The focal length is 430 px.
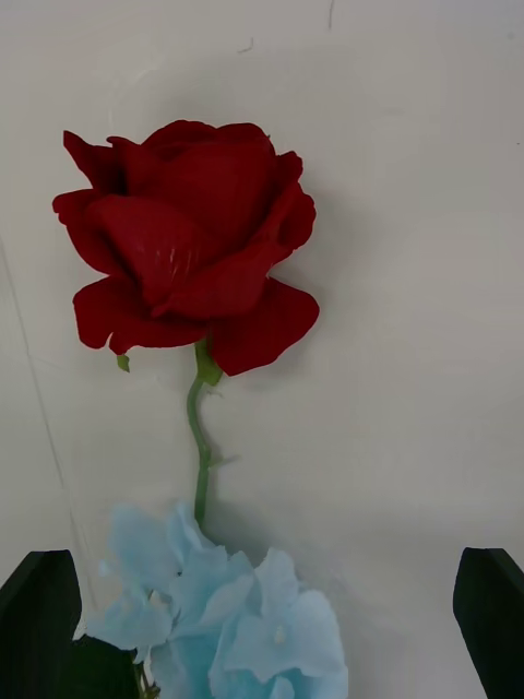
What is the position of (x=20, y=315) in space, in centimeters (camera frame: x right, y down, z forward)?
(-12.2, -1.9, 22.0)

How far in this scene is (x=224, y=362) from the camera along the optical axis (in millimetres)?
164

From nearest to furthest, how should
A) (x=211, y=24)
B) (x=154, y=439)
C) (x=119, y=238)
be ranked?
1. (x=119, y=238)
2. (x=211, y=24)
3. (x=154, y=439)

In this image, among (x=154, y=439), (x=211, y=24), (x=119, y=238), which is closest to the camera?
(x=119, y=238)

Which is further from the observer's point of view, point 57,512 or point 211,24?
point 57,512

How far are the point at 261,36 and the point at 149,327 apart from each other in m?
0.124

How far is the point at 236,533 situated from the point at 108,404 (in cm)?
9.5

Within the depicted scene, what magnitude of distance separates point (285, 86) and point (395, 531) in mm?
203

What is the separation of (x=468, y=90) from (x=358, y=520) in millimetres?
189

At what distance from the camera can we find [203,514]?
0.737 feet

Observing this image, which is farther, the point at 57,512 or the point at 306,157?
the point at 57,512

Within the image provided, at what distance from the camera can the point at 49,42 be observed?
0.185m

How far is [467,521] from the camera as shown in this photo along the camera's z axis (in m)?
0.196

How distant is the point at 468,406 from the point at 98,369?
176mm

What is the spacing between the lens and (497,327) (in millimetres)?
175

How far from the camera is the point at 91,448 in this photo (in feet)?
0.757

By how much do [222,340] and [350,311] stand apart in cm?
6.0

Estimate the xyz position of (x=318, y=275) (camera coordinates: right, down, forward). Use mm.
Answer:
(27, -32, 185)

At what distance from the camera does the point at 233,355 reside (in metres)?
0.165

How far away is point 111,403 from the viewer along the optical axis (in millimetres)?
221

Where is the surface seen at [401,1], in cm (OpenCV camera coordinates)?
(5.3, -12.8, 15.5)

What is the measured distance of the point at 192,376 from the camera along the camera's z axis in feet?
0.682
